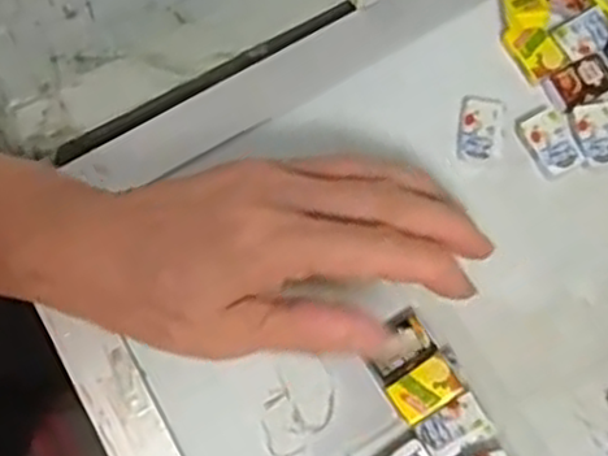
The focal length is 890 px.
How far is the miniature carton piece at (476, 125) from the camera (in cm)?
36.6
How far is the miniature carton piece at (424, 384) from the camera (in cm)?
33.7
